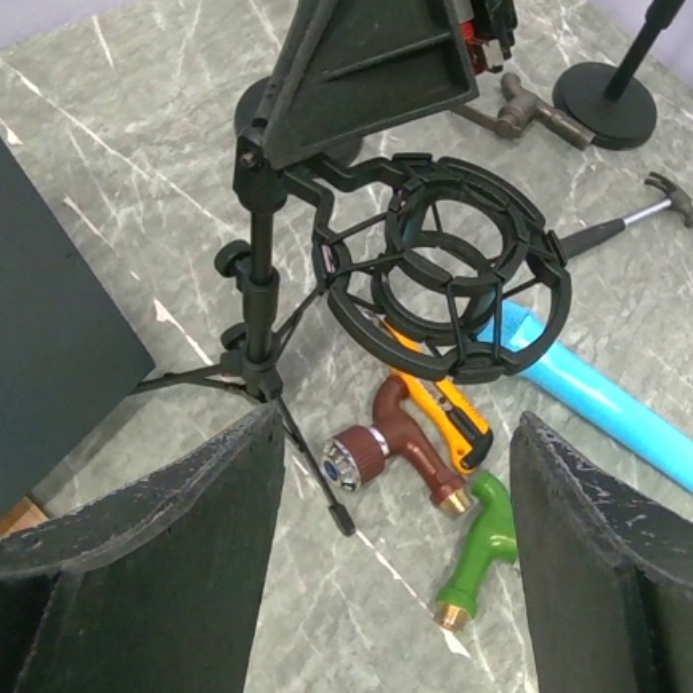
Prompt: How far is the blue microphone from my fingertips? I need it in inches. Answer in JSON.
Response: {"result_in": 14.9}

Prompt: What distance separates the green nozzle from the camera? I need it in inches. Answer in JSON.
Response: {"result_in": 17.8}

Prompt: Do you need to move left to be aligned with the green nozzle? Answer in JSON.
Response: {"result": false}

